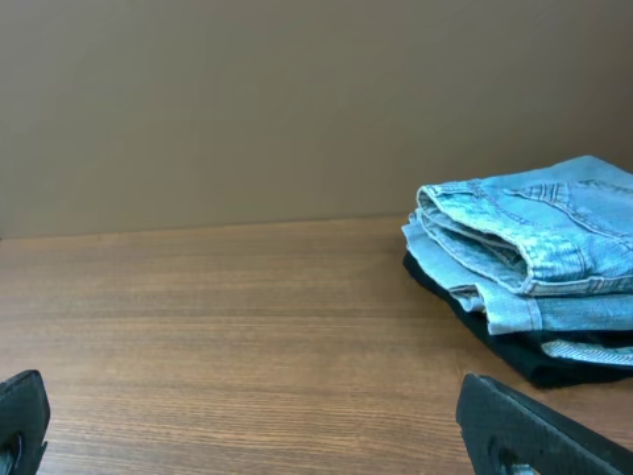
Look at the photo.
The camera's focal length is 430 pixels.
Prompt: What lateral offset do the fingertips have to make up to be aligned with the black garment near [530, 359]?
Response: Right by 0.189 meters.

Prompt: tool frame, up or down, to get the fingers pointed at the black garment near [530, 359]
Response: Down.

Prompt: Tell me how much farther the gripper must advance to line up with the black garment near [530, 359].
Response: ~0.167 meters.

